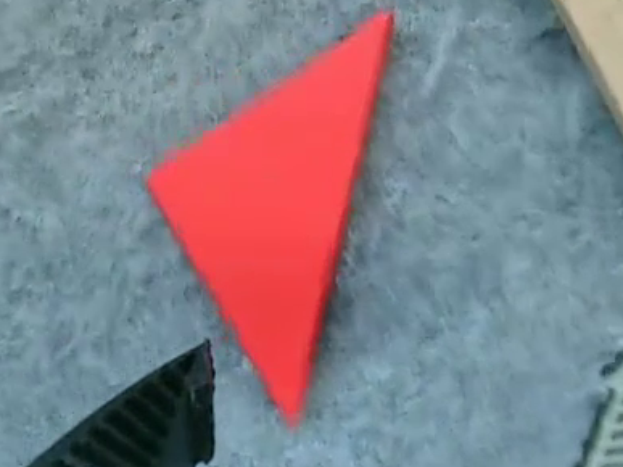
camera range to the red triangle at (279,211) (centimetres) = 16.3
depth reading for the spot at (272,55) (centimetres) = 16.9
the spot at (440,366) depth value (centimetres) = 17.2
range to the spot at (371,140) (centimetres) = 16.8
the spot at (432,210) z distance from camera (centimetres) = 16.7
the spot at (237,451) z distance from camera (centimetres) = 18.1
